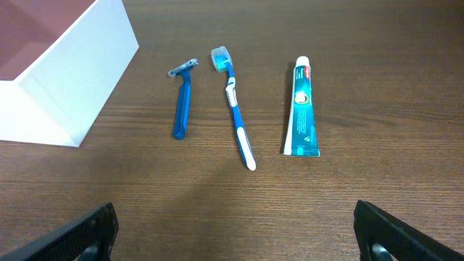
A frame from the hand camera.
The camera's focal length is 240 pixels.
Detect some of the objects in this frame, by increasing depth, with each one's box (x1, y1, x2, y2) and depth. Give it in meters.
- white box: [0, 0, 138, 146], 0.224 m
- teal toothpaste tube: [283, 57, 320, 157], 0.245 m
- blue razor: [168, 59, 199, 139], 0.264 m
- blue razor: [211, 46, 256, 170], 0.327 m

